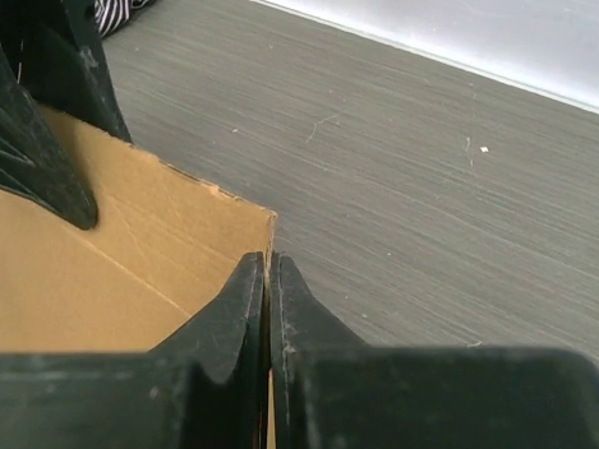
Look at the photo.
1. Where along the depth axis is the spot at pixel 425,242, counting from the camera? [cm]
46.2
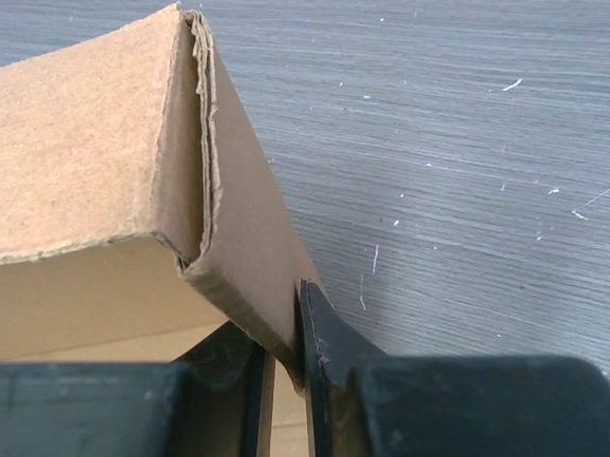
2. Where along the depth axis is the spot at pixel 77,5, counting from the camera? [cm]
38.4
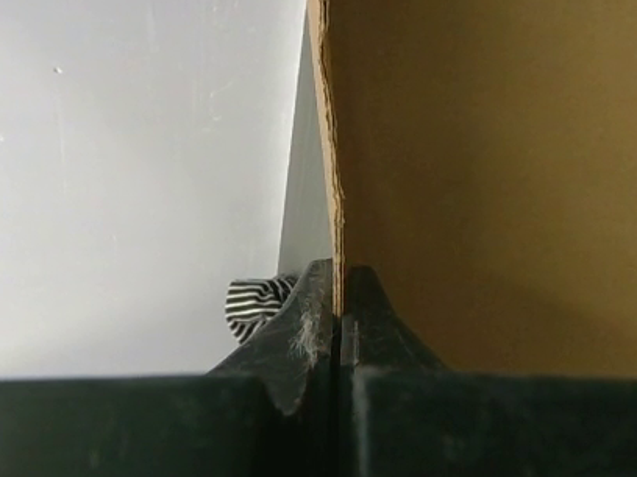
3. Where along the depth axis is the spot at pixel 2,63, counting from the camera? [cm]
55.0
